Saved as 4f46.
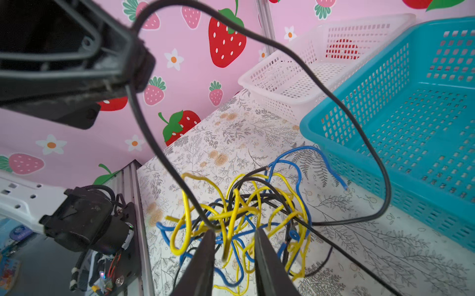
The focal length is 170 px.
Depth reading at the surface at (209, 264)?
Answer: roughly 7 centimetres
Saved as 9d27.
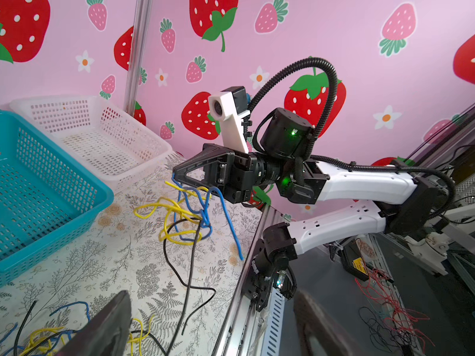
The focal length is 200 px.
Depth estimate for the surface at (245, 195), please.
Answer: roughly 29 centimetres
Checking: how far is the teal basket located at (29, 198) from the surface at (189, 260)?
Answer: roughly 39 centimetres
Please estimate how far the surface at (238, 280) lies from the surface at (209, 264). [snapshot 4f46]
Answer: roughly 22 centimetres
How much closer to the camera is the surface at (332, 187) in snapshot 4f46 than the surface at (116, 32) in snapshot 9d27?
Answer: 37 centimetres
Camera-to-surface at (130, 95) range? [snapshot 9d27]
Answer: roughly 82 centimetres
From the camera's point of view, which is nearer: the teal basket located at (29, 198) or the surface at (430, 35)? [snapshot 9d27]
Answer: the teal basket located at (29, 198)
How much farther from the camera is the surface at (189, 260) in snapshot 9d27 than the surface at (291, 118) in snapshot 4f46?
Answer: 9 centimetres
